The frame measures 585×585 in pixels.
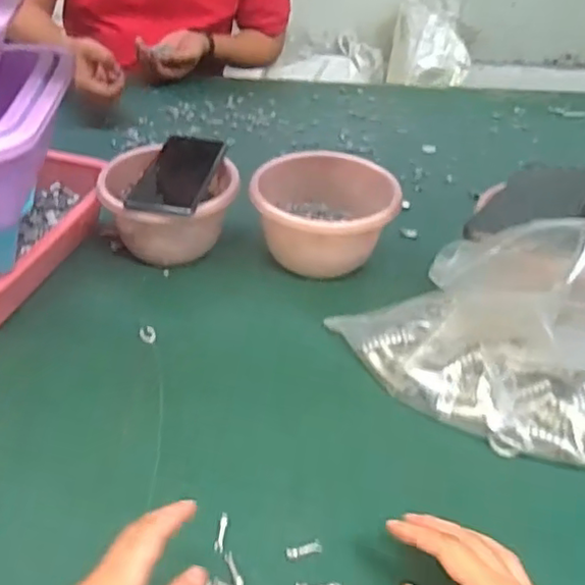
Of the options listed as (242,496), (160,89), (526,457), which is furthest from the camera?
(160,89)

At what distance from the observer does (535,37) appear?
1.911 metres

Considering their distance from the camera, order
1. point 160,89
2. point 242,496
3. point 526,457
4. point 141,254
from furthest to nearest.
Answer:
point 160,89, point 141,254, point 526,457, point 242,496

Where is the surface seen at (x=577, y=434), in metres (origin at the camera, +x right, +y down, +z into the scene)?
(0.200, 0.101, 0.510)

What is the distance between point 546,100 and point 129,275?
75.6 cm

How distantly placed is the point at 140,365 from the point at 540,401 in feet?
1.092

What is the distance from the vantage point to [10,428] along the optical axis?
495 mm

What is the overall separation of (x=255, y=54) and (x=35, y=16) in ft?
1.339

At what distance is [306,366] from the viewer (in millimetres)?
577

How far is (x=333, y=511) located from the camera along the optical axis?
0.470m

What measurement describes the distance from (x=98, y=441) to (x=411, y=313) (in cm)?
30.0

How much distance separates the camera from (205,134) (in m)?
0.917

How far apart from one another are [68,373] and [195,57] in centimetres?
68.0

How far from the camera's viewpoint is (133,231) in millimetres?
631

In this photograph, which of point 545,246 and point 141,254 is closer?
point 545,246

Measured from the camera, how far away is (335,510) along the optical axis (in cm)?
47.0

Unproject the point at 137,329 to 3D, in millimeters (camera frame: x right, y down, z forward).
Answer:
(-153, 35, 592)

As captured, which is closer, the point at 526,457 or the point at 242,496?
the point at 242,496

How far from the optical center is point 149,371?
553 millimetres

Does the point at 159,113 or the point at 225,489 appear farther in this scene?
the point at 159,113

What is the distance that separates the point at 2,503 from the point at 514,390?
0.398 meters

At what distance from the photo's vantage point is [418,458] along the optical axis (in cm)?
52.6

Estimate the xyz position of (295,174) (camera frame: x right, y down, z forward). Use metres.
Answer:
(-0.002, -0.125, 0.667)
